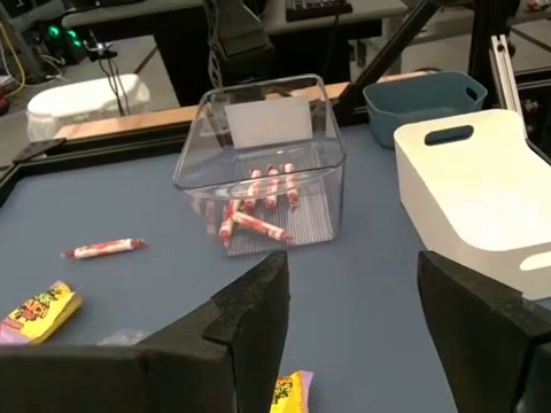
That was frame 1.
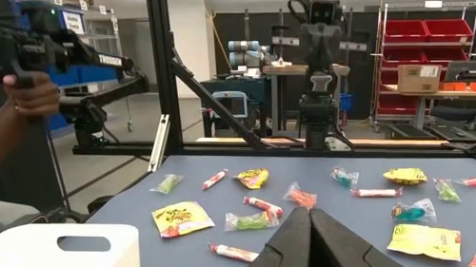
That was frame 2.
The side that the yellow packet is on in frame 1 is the left.
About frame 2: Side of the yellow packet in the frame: right.
